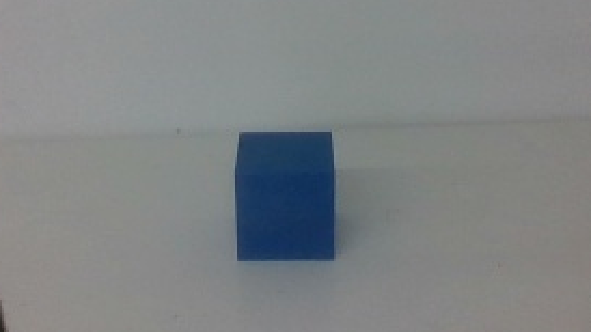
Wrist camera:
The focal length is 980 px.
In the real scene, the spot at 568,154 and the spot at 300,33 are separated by 0.18 metres, point to point.
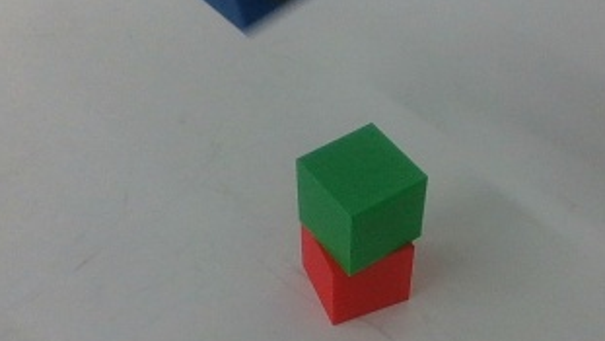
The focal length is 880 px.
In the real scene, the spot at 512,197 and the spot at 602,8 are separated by 0.24 metres, point to point.
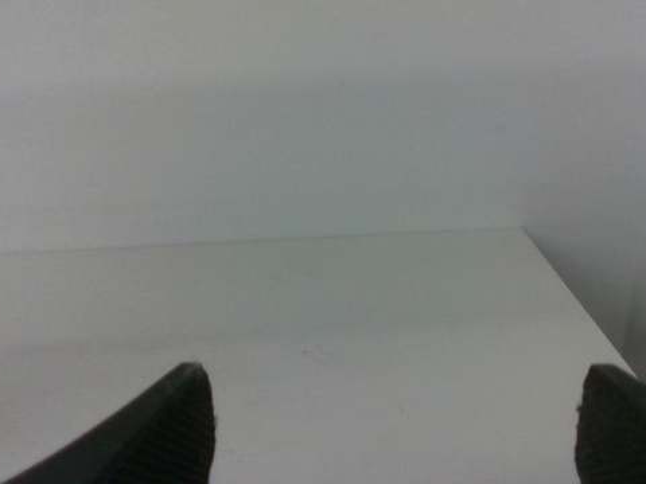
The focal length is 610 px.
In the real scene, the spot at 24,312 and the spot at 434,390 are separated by 0.35 metres, point to point.
